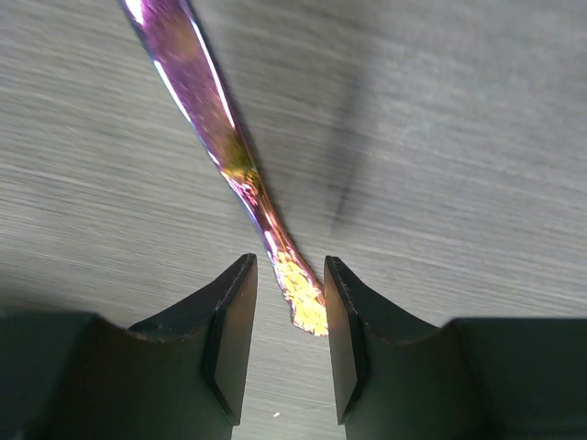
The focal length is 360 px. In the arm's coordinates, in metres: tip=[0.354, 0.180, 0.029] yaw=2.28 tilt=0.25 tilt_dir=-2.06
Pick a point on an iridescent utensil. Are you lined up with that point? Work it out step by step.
Iridescent utensil: pixel (166, 25)
Going straight down, the gripper lands at: (291, 242)
Offset right in the picture: about -0.038 m
Offset up in the picture: about 0.086 m
Picture right, in the arm's axes = (cos(yaw), sin(yaw)) = (cos(2.28), sin(2.28)) = (-0.651, 0.759)
Picture up, in the arm's axes = (-sin(yaw), cos(yaw)) = (-0.759, -0.651)
Move = offset right * picture right + offset up * picture up = -0.038 * (-0.651, 0.759) + 0.086 * (-0.759, -0.651) = (-0.041, -0.085) m
Goal = tip + move = (0.354, 0.180) + (-0.041, -0.085) = (0.313, 0.095) m
Distance to move = sqrt((-0.041)^2 + (-0.085)^2) = 0.094 m
Lined up (within 0.02 m)? 0.094 >= 0.02, so no
